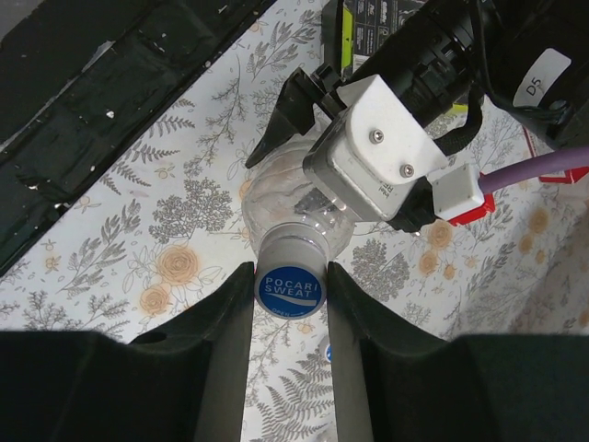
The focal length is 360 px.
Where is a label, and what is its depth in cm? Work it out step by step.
Pixel: (553, 63)
Opposite edges: (528, 71), (549, 88)
Size in pixels = √((549 − 528)² + (88 − 71)²) = 27 px
Real size ≈ 1.2 cm
Depth = focal length × real size / size in pixels = 360 × 1.2 / 27 = 16.0 cm
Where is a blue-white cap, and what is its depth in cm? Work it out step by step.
Pixel: (291, 271)
Opposite edges: (289, 318), (293, 223)
Size in pixels = √((293 − 289)² + (318 − 223)²) = 95 px
Real size ≈ 3.8 cm
Depth = focal length × real size / size in pixels = 360 × 3.8 / 95 = 14.4 cm
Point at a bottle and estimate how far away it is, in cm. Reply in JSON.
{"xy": [299, 232], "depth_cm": 14.6}
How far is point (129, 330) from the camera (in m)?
0.356
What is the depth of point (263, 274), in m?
0.135
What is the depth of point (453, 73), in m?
0.196
